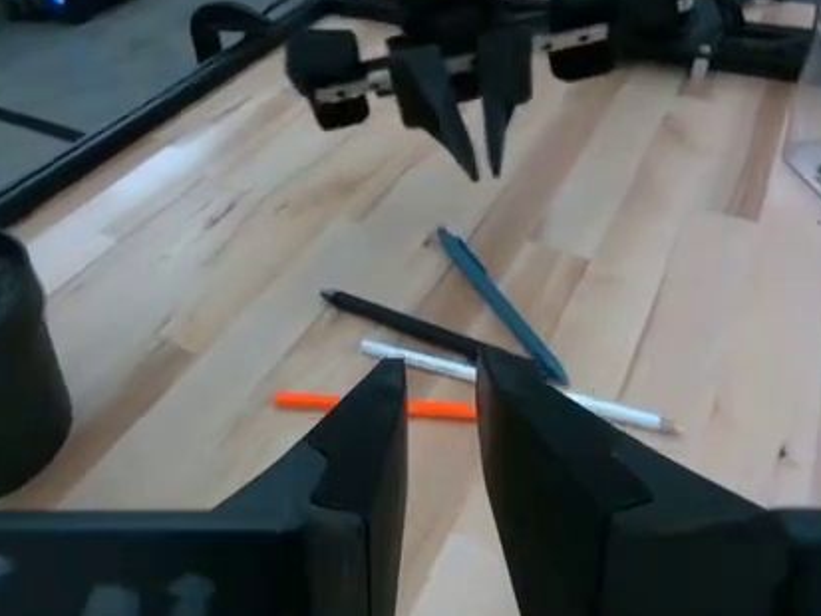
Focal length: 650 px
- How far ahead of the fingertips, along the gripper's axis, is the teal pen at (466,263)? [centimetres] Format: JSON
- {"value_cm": 29.3}
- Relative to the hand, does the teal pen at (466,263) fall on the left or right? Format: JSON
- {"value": "right"}
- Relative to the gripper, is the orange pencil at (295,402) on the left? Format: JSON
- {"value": true}
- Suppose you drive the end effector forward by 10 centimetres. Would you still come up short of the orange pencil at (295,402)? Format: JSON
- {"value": true}
